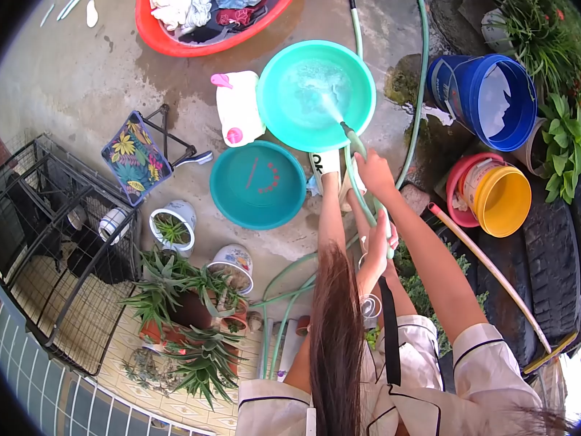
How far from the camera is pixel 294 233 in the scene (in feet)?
3.546

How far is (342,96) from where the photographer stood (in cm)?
72.4

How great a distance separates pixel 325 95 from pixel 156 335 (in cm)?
130.1

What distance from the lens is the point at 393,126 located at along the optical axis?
0.786 meters

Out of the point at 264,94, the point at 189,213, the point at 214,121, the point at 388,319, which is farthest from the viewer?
the point at 189,213

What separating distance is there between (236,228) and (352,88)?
803mm

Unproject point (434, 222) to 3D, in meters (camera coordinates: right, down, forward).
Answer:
(0.668, 0.021, 0.887)

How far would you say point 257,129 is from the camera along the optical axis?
26.66 inches

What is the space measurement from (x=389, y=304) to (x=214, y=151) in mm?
819

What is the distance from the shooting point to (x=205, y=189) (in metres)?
0.944

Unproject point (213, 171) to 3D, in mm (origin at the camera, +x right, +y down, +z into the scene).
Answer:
(-285, -168, 780)

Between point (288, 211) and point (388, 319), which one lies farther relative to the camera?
point (288, 211)

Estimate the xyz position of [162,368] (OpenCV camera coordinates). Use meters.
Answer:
(-0.712, 0.808, 0.859)

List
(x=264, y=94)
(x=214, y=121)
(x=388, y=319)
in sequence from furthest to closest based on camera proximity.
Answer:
1. (x=214, y=121)
2. (x=264, y=94)
3. (x=388, y=319)

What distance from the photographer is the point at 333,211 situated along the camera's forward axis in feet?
2.472

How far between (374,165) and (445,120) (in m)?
1.146

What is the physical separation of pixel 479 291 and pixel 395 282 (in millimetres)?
587

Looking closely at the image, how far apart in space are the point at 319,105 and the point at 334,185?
0.307 metres

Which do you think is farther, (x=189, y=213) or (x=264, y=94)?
(x=189, y=213)

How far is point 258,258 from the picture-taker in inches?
44.02

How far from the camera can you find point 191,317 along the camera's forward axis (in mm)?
1100

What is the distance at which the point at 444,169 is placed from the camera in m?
0.873
